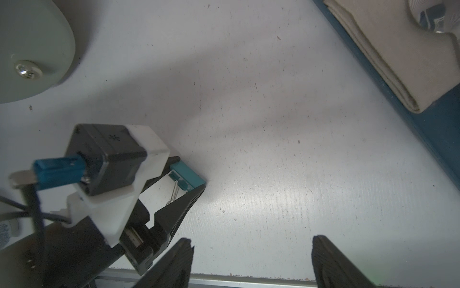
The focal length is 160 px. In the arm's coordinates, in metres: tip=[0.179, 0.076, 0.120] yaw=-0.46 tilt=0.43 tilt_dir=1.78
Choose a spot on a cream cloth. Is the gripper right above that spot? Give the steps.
Cream cloth: pixel (411, 55)
Going straight down, the gripper lands at: (264, 181)
Gap right in the image ≈ 0.117 m
Gap up in the image ≈ 0.117 m
Image right, in the arm's axes = (cos(yaw), sin(yaw)) = (cos(-0.46), sin(-0.46)) = (0.896, -0.444)
Image up, in the arm's axes = (-sin(yaw), cos(yaw)) = (0.444, 0.896)
Move = gap right * image right + gap up * image up = 0.117 * (0.896, -0.444) + 0.117 * (0.444, 0.896) = (0.157, 0.053) m
Goal = tip + move = (0.179, 0.076) + (0.157, 0.053) = (0.336, 0.129) m
Length of the move = sqrt(0.157^2 + 0.053^2) = 0.166 m
Lined up (within 0.02 m)? 0.166 >= 0.02, so no
